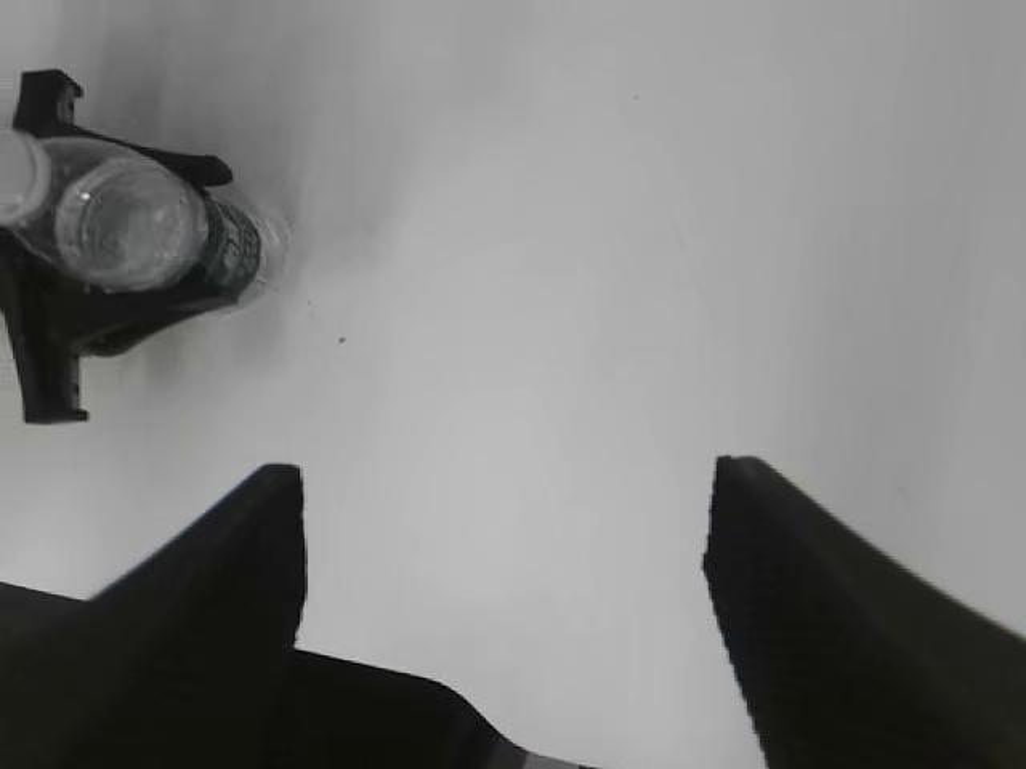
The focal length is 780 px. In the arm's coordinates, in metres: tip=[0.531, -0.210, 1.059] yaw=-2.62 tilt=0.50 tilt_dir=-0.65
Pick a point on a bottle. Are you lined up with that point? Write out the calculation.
Bottle: at (98, 209)
Spot straight below the gripper: (612, 423)
Error right in the image ≈ -0.178 m
Error up in the image ≈ 0.085 m
Image right, in the arm's axes = (cos(yaw), sin(yaw)) = (cos(-2.62), sin(-2.62)) = (-0.867, -0.498)
Image up, in the arm's axes = (-sin(yaw), cos(yaw)) = (0.498, -0.867)
Move = error right × image right + error up × image up = -0.178 × (-0.867, -0.498) + 0.085 × (0.498, -0.867) = (0.197, 0.015) m
New position = tip + move = (0.531, -0.210) + (0.197, 0.015) = (0.728, -0.195) m
Distance to move = √(0.197² + 0.015²) = 0.198 m
Lined up (within 0.02 m)? 0.198 ≥ 0.02, so no
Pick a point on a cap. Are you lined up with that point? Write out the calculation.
Cap: at (23, 156)
Spot straight below the gripper: (612, 423)
Error right in the image ≈ -0.179 m
Error up in the image ≈ 0.095 m
Image right, in the arm's axes = (cos(yaw), sin(yaw)) = (cos(-2.62), sin(-2.62)) = (-0.867, -0.498)
Image up, in the arm's axes = (-sin(yaw), cos(yaw)) = (0.498, -0.867)
Move = error right × image right + error up × image up = -0.179 × (-0.867, -0.498) + 0.095 × (0.498, -0.867) = (0.203, 0.007) m
New position = tip + move = (0.531, -0.210) + (0.203, 0.007) = (0.734, -0.203) m
Distance to move = √(0.203² + 0.007²) = 0.203 m
Lined up (within 0.02 m)? 0.203 ≥ 0.02, so no
